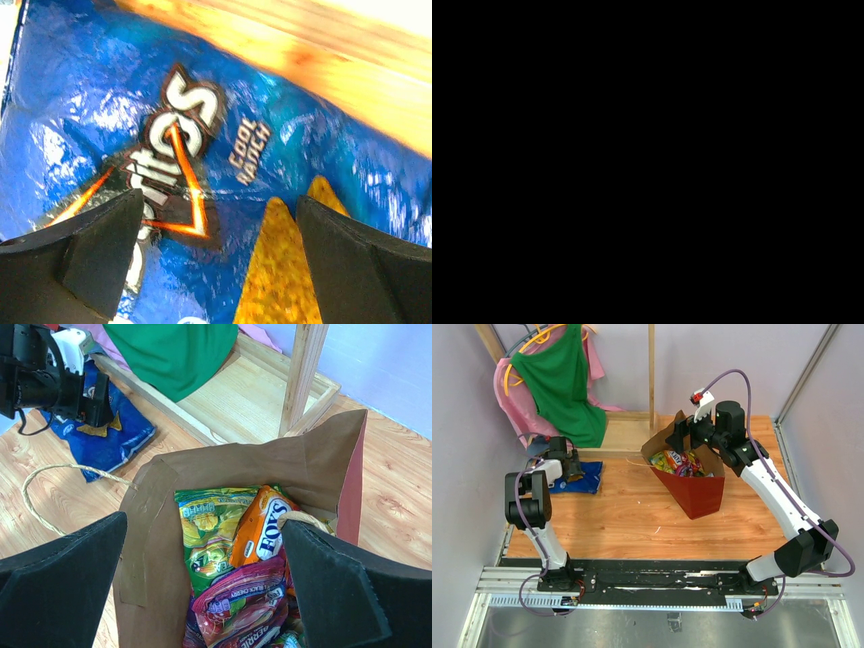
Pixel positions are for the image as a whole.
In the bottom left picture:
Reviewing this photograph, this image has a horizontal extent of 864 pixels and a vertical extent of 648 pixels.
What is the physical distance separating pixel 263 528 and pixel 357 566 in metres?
0.274

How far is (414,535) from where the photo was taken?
0.418 meters

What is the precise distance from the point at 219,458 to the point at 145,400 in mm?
359

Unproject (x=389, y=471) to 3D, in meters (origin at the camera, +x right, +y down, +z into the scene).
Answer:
(0.311, -0.021, 0.461)

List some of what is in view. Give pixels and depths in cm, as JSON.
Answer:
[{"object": "yellow-green packet", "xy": [210, 533], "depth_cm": 32.9}, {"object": "purple packet", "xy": [246, 604], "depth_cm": 29.0}]

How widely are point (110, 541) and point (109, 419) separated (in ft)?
1.570

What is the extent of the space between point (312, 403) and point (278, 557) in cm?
33.7

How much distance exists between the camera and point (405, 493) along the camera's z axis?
444 mm

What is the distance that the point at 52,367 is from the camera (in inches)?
16.10

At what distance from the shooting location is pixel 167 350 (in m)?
0.517

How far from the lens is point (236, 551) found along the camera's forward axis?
1.084ft

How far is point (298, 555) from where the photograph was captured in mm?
121

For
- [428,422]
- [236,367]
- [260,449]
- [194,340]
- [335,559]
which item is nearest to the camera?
[335,559]

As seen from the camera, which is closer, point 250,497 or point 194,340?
point 250,497

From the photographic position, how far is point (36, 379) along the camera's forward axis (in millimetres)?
392

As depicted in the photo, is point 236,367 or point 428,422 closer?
point 428,422

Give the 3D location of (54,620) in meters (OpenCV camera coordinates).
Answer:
(-0.051, 0.044, 0.083)

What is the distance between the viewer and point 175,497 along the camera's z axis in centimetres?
32.0
